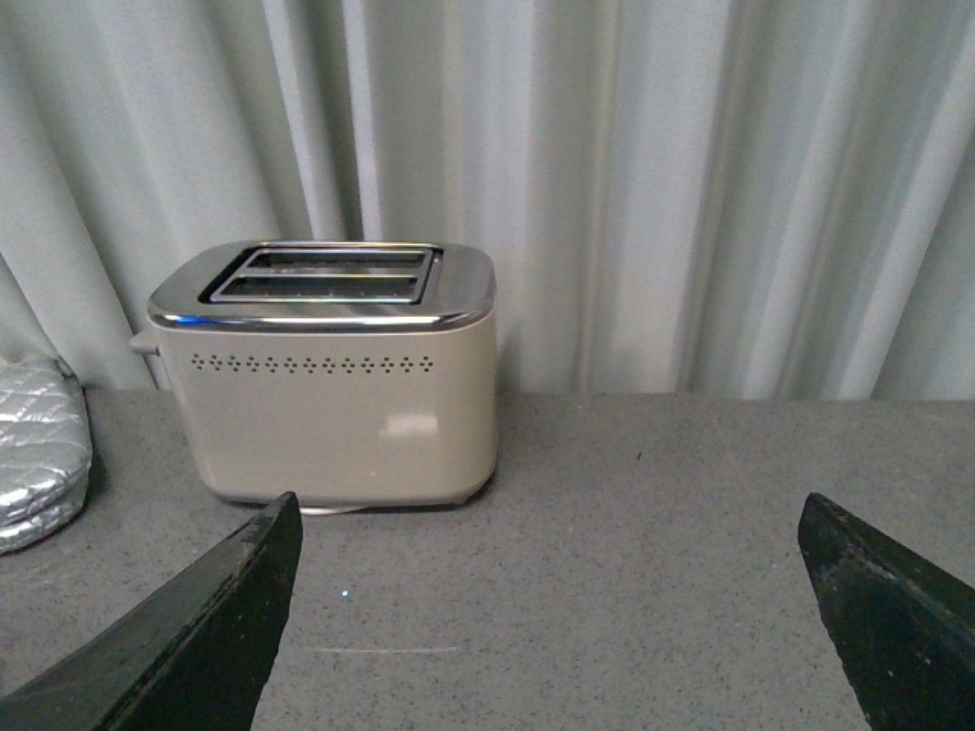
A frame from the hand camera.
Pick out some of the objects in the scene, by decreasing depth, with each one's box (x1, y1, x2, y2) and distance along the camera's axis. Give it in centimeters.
- white curtain: [0, 0, 975, 399]; 59.5 cm
- silver quilted pouch: [0, 359, 91, 554]; 52.7 cm
- beige toaster: [133, 241, 497, 509]; 42.4 cm

